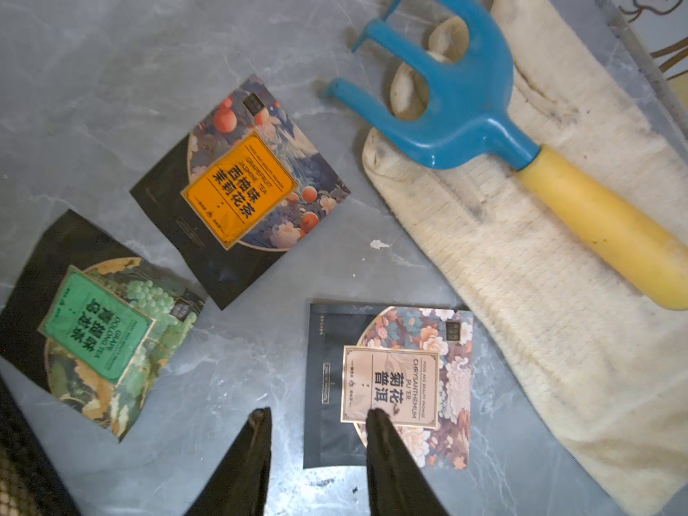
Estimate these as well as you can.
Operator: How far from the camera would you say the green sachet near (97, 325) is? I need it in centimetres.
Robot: Around 15.0 cm.
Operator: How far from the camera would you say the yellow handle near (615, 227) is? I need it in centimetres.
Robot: Around 13.9 cm.
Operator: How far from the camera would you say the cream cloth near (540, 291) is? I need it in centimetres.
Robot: Around 16.0 cm.
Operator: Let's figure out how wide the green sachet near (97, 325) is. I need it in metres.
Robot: About 0.089 m across.
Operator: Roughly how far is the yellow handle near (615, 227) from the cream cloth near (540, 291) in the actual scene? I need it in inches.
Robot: The distance is about 1.7 in.
